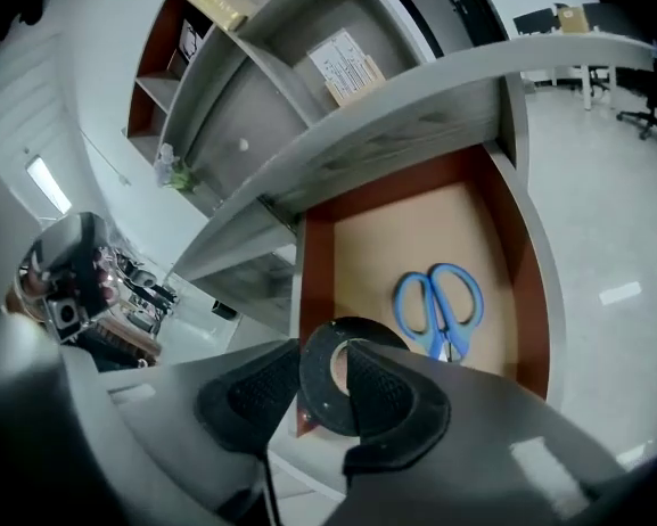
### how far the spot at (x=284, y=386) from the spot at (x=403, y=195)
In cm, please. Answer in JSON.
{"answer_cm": 19}

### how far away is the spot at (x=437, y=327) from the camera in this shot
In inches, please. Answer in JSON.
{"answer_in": 5}

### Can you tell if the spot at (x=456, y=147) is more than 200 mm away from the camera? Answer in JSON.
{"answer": false}

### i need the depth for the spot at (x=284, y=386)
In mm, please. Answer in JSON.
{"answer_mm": 84}

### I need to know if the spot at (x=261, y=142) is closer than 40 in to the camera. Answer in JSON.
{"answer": true}

